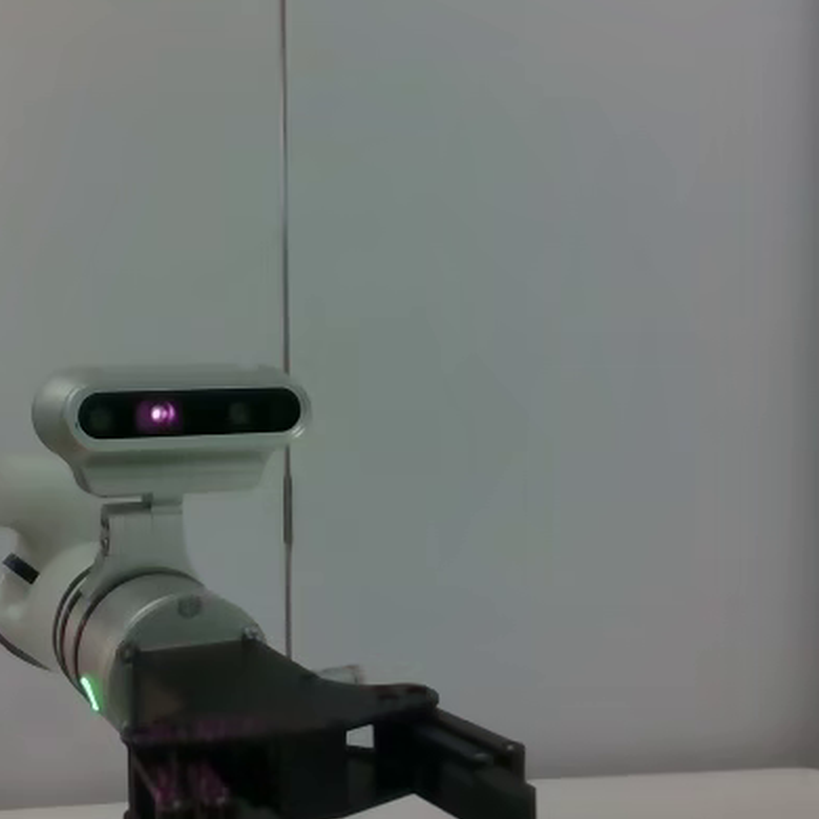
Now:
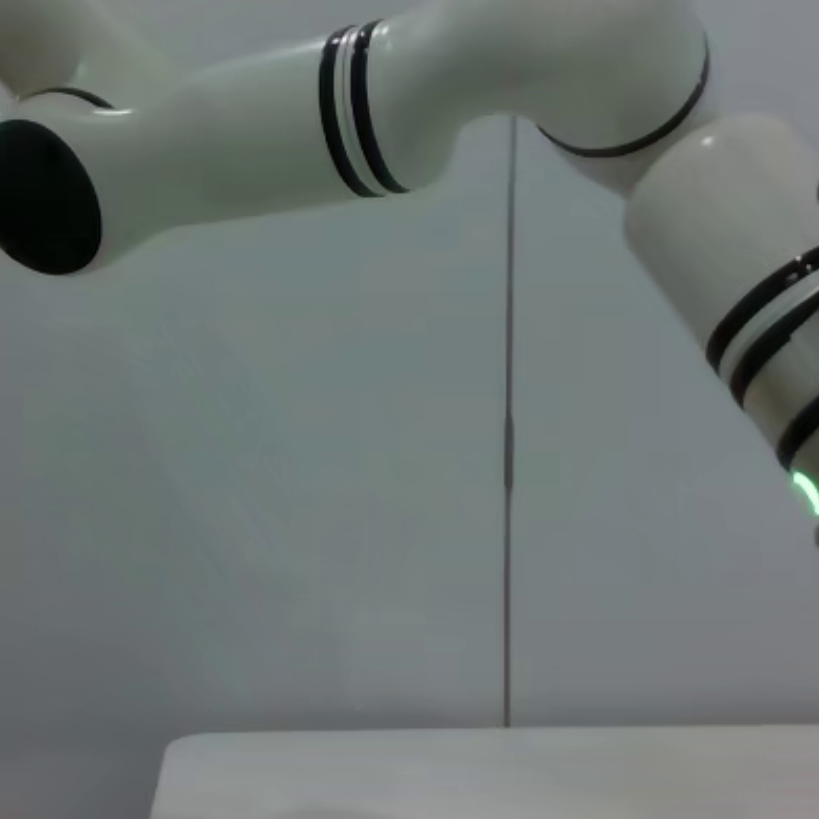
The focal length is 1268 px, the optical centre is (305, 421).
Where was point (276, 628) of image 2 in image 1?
[45, 705]
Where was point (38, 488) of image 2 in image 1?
out of view
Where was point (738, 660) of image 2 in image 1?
[518, 720]
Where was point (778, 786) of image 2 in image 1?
out of view
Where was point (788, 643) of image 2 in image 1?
[567, 702]
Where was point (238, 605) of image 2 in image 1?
[4, 682]
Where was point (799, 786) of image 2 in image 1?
out of view
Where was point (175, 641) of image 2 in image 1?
out of view
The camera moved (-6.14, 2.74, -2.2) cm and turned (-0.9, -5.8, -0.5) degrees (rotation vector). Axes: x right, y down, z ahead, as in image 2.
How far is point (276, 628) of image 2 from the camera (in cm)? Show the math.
Match in image 1: (45, 705)
Lens distortion: small
With the camera's turn undone = (45, 705) rotated by (0.9, 5.8, 0.5) degrees = (175, 678)
Disparity in x = 175 - 276 = -101 px
Pixels from centre = 175 - 305 = -130 px
Depth = (focal length · move right - pixels from centre · move ahead) / disparity = (1268 · (-6.14) - (-130) · (-2.2)) / (-101) = (-7785.52 - 286) / (-101) = -8071.52 / (-101) = 79.9 cm
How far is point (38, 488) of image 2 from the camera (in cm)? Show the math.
Match in image 1: out of view, so can't triangulate
Depth by eye ≈ 80.4 cm
